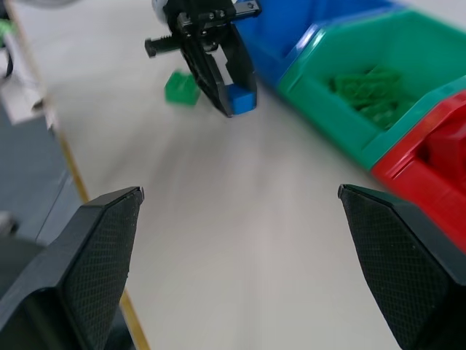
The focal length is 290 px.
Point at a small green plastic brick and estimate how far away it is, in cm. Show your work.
Position in the image: (182, 90)
Edge pixels: (180, 103), (184, 74)
Apparent size = √((184 − 180)² + (103 − 74)²) = 29 px
True size ≈ 3.1 cm
Depth = focal length × true size ÷ apparent size = 290 × 3.1 ÷ 29 = 31.0 cm
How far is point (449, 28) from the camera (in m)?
0.29
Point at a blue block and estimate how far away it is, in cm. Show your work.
Position in the image: (242, 98)
Edge pixels: (229, 101), (255, 93)
Apparent size = √((255 − 229)² + (101 − 93)²) = 27 px
True size ≈ 2.6 cm
Depth = focal length × true size ÷ apparent size = 290 × 2.6 ÷ 27 = 27.9 cm
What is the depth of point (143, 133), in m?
0.28
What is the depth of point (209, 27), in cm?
24.7
